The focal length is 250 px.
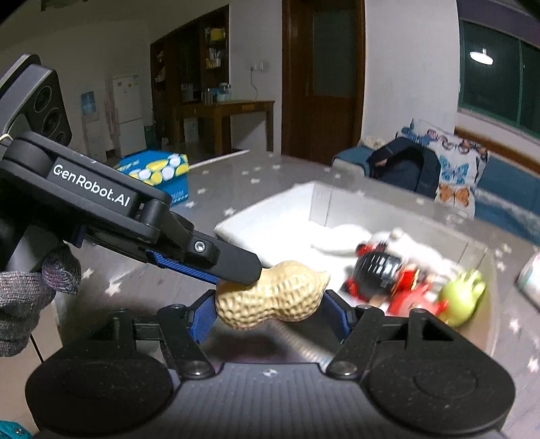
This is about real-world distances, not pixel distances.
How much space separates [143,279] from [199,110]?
2203mm

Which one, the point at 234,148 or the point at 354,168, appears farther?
the point at 234,148

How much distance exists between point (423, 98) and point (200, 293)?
203.2 cm

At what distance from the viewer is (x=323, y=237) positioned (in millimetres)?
367

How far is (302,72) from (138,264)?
2.52 m

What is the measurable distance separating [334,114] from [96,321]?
2.45 meters

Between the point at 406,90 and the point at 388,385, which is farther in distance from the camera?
the point at 406,90

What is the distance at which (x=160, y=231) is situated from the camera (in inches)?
3.56

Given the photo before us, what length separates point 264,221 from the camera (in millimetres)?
319

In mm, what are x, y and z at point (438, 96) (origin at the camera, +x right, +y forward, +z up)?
(1269, 1347, 1035)

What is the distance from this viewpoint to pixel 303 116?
7.945 feet

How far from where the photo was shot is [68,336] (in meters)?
0.20

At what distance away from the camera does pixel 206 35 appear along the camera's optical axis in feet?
8.23

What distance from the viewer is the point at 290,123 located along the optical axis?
2.39 m

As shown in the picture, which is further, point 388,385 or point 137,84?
point 137,84

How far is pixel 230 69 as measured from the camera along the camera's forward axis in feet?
8.25

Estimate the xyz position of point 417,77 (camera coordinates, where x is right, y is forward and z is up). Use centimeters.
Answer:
(112.7, 138.4, 119.3)

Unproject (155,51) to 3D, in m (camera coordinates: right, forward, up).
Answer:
(-2.051, 3.305, 3.302)

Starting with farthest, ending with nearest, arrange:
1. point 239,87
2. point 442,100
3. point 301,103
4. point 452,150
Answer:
point 239,87 → point 301,103 → point 442,100 → point 452,150

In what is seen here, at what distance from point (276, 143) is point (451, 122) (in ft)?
5.81

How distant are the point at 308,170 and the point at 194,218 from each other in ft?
1.18

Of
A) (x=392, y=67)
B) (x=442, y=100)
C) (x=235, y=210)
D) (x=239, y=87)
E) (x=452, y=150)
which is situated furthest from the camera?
(x=239, y=87)

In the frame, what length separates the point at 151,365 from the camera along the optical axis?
53 millimetres
